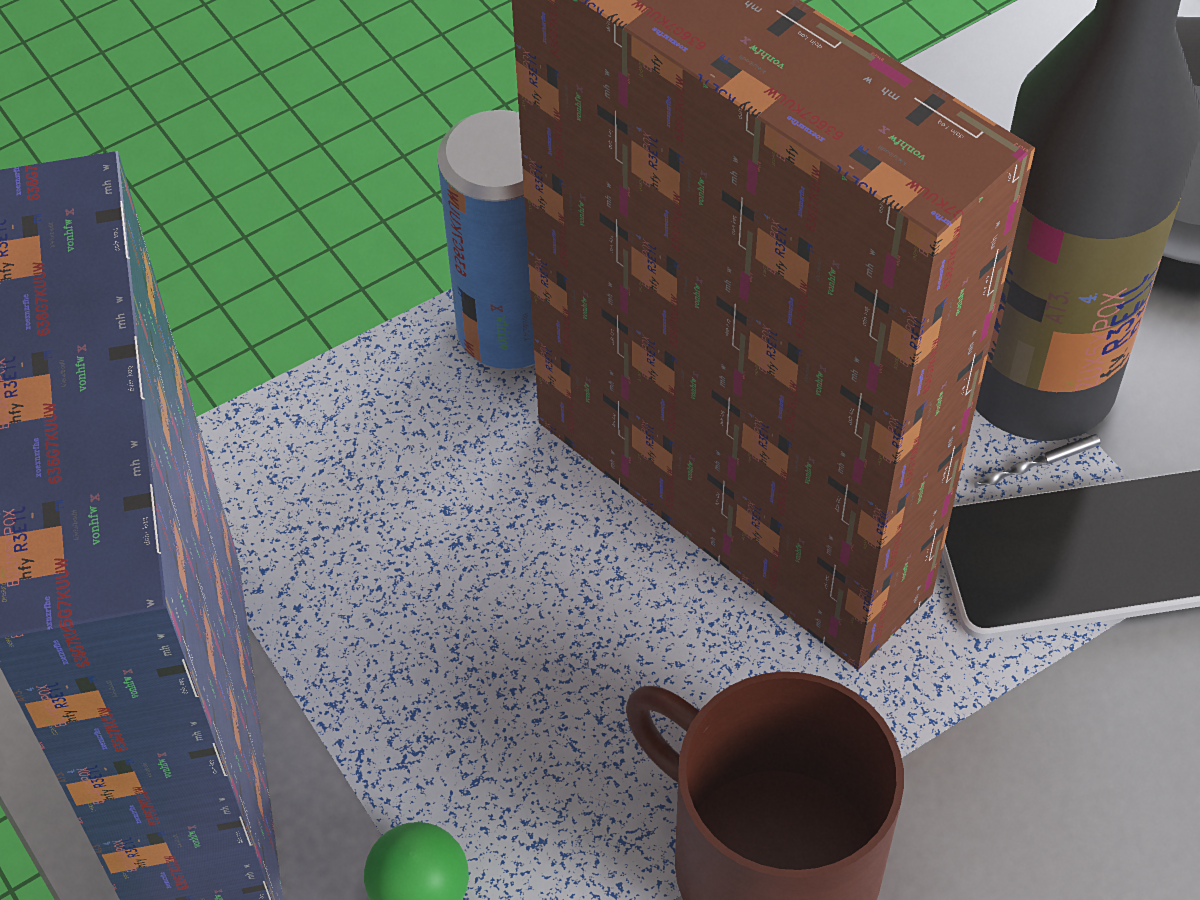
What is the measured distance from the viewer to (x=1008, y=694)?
947mm

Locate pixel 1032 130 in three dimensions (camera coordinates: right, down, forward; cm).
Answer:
(17.6, -13.0, 87.8)

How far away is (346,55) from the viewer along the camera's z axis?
201.5 cm

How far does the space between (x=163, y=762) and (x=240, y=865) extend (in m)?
0.095

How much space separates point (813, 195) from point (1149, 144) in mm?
192

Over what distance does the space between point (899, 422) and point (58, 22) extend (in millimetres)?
1451

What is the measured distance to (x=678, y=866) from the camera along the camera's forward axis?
0.884 metres

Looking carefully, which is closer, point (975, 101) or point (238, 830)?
point (238, 830)

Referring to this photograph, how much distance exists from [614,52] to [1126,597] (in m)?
0.365

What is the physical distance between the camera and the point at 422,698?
0.950m

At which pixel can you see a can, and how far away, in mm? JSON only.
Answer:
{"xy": [488, 238], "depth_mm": 962}

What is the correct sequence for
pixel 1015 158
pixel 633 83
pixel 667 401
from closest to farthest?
pixel 1015 158, pixel 633 83, pixel 667 401

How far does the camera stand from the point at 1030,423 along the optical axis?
1012mm

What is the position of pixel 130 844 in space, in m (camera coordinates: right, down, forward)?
(-0.170, 0.143, 0.779)

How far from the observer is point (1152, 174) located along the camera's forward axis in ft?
2.846

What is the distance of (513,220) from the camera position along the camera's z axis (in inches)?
37.49

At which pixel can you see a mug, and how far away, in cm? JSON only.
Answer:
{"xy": [777, 788], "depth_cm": 91.9}

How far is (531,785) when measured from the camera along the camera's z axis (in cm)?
92.5

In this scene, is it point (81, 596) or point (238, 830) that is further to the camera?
point (238, 830)
